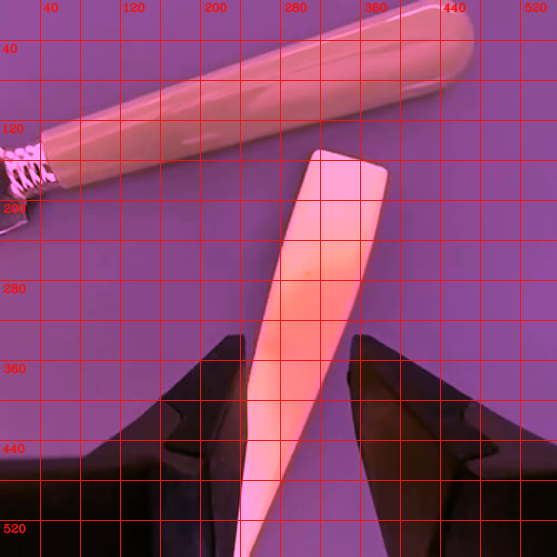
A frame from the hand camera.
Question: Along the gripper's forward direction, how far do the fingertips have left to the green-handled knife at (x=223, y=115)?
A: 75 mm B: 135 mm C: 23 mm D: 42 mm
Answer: C

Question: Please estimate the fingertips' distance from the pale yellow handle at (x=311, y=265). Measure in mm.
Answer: 22 mm

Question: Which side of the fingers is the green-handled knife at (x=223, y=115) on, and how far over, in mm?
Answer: Left: 17 mm

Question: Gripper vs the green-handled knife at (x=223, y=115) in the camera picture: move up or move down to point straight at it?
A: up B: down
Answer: A

